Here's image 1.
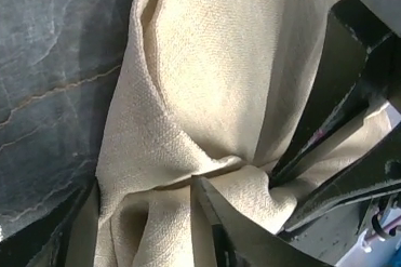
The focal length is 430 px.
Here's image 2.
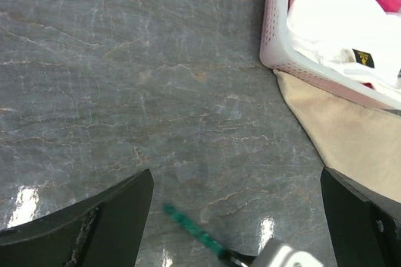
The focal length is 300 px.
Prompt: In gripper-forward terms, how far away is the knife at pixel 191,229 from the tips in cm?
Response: 7.3 cm

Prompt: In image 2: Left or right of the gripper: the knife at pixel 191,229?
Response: left

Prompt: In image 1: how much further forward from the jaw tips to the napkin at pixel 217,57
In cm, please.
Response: 4.8 cm

